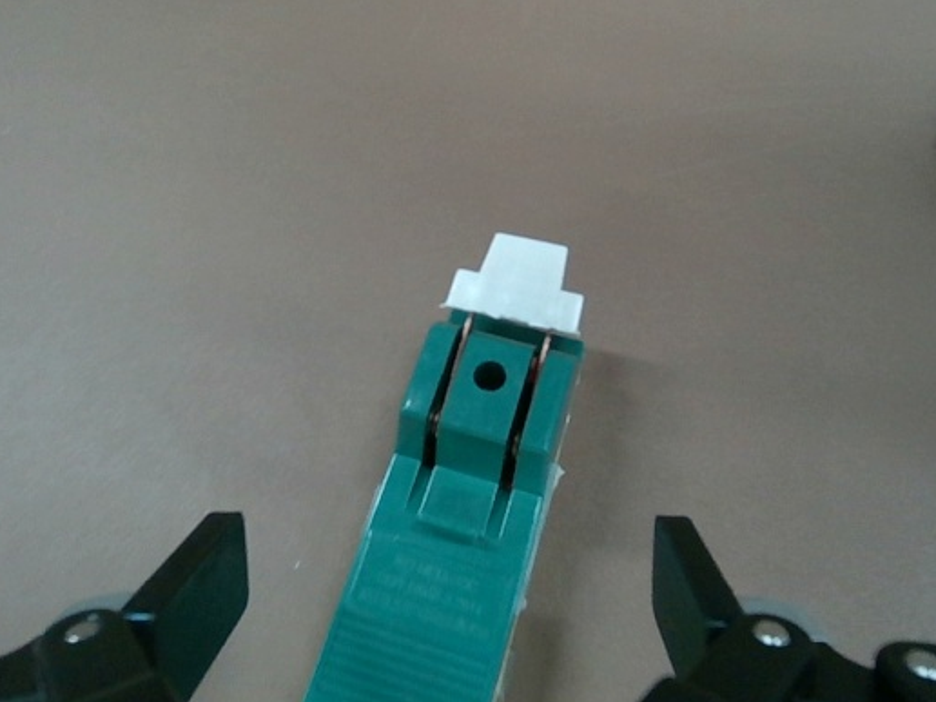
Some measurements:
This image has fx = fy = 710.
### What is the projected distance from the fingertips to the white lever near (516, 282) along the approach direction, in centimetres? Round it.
4 centimetres.

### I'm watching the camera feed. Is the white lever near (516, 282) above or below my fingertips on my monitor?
Above.

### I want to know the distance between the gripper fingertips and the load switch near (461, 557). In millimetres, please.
19 millimetres.

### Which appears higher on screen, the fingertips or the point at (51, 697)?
The fingertips.

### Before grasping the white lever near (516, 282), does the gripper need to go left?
No.

